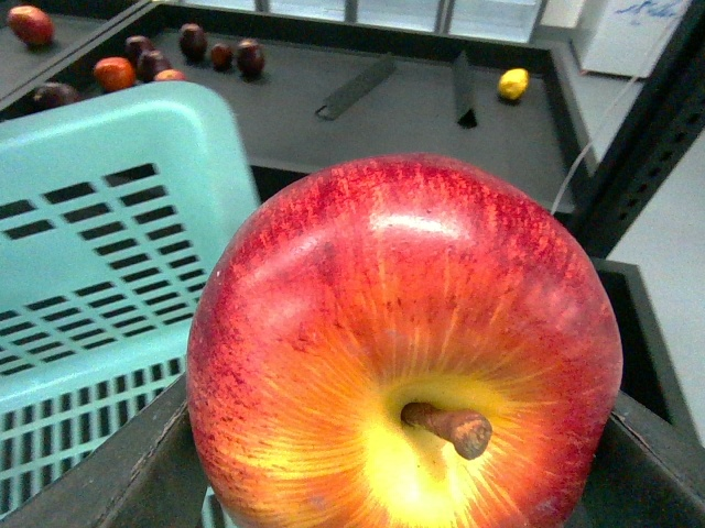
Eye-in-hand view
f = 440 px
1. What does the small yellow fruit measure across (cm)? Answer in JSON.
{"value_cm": 7.4}
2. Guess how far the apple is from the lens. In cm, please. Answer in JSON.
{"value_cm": 6.4}
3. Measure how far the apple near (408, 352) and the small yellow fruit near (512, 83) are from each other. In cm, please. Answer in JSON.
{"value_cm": 119.4}
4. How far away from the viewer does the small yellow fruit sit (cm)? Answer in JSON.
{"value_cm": 108.7}
